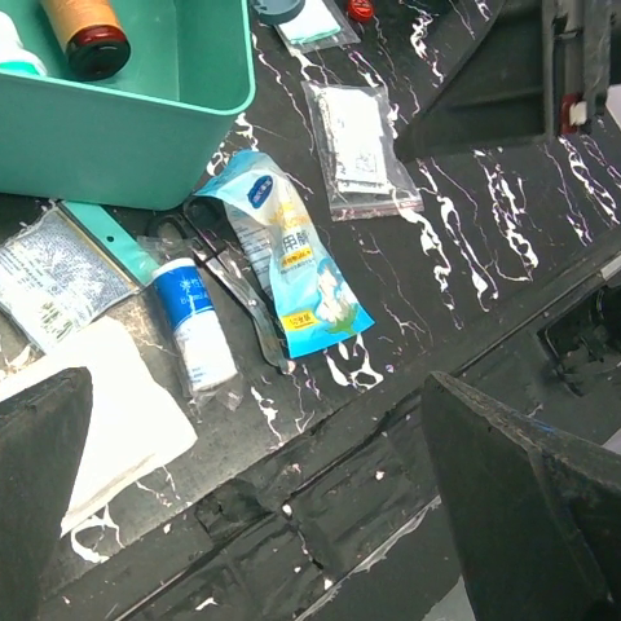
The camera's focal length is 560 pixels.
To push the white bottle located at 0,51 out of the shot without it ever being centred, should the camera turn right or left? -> right
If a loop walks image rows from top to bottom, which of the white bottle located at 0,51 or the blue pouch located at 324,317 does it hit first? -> the white bottle
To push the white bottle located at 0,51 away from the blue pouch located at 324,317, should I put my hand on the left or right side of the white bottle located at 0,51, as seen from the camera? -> right
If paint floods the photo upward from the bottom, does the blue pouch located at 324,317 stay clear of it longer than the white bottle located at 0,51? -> no
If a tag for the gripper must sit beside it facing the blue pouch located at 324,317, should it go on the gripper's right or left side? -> right
